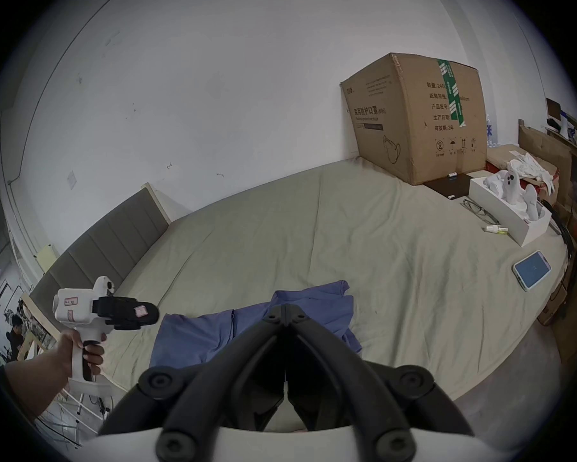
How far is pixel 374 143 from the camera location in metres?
0.802

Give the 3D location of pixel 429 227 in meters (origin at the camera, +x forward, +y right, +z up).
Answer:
(0.386, 0.370, 0.008)

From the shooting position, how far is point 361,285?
0.334m

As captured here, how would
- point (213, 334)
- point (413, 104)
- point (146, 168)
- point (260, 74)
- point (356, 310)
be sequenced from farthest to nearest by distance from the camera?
point (146, 168) → point (260, 74) → point (413, 104) → point (213, 334) → point (356, 310)

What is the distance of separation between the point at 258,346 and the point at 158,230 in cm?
140.3

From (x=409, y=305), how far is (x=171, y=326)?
0.522m

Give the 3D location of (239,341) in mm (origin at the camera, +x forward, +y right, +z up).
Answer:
(70, -22, -49)

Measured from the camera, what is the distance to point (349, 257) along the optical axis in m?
0.405

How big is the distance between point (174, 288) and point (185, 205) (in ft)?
3.018

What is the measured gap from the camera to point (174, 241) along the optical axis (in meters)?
0.865

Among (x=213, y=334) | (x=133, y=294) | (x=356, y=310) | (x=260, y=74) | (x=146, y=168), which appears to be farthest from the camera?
(x=146, y=168)

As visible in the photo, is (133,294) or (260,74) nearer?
(133,294)

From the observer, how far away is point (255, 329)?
7.9 centimetres

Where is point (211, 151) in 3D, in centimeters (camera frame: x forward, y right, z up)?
(104.4, -49.7, 52.3)

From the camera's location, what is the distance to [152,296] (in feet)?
1.672

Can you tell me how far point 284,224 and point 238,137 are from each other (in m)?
0.745

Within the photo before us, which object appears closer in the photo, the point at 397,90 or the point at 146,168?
the point at 397,90

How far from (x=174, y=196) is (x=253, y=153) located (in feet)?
2.293

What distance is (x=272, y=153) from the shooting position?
1.080 metres

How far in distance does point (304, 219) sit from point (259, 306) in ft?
1.114

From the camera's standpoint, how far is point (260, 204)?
0.857 meters

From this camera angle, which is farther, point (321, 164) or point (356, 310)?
point (321, 164)

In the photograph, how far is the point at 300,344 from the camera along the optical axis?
0.233ft
